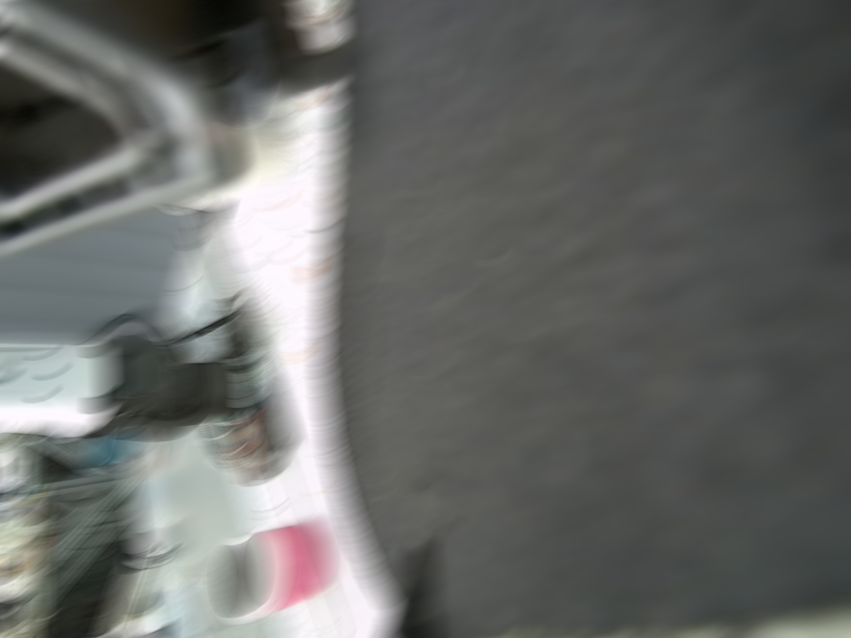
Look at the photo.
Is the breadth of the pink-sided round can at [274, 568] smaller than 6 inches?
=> Yes
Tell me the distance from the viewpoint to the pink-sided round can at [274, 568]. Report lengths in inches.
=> ~14.7 inches
